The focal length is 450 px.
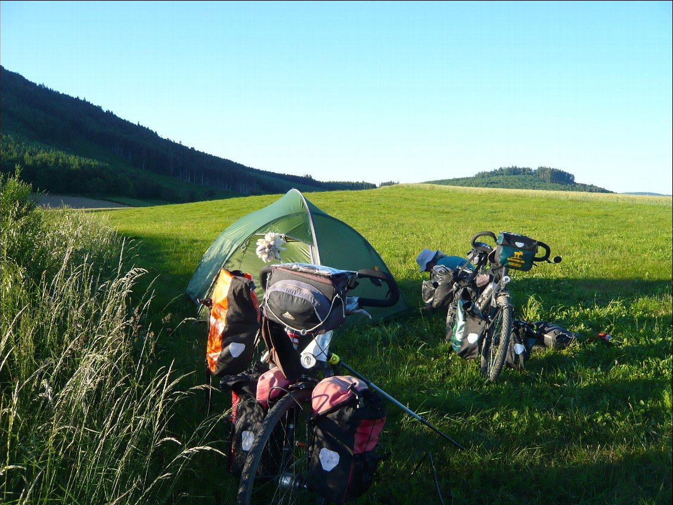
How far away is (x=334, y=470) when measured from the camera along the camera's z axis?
2.41m

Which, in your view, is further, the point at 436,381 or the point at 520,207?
the point at 520,207

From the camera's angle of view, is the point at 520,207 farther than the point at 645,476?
Yes

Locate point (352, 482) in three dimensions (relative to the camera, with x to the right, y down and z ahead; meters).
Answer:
(0.09, 1.24, 2.41)

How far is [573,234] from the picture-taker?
63.3 feet

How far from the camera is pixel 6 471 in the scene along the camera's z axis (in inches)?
80.5

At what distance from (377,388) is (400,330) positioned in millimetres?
3553

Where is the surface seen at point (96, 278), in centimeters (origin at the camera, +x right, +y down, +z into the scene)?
(-361, 40, 670)

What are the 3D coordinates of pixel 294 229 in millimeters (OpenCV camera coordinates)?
(-685, -366, 7211)

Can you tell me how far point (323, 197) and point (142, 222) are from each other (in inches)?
664

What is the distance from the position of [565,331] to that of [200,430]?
191 inches

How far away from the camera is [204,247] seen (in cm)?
1390

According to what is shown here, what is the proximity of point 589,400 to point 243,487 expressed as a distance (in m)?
4.06

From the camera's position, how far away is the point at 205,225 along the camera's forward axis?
21808 mm

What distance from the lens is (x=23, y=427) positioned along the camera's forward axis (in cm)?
260

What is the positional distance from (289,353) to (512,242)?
11.5ft

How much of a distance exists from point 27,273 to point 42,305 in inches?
35.2

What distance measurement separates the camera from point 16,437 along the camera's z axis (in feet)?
7.08

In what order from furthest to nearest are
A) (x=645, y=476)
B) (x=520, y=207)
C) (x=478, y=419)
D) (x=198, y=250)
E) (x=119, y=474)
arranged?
(x=520, y=207) → (x=198, y=250) → (x=478, y=419) → (x=645, y=476) → (x=119, y=474)

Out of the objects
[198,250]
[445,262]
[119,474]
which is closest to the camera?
[119,474]

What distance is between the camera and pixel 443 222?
940 inches

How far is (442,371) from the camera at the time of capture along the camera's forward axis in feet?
17.1
